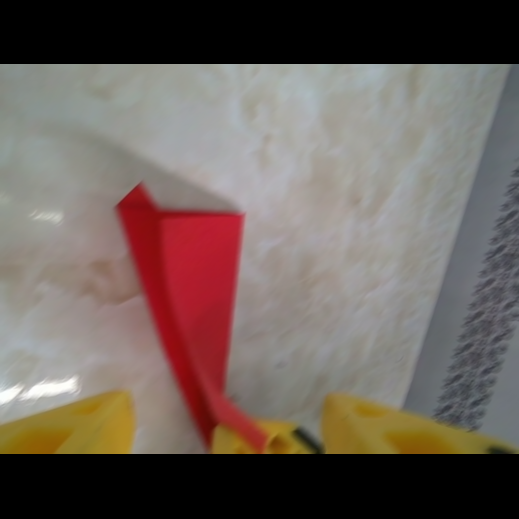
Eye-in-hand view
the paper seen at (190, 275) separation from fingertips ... 103mm
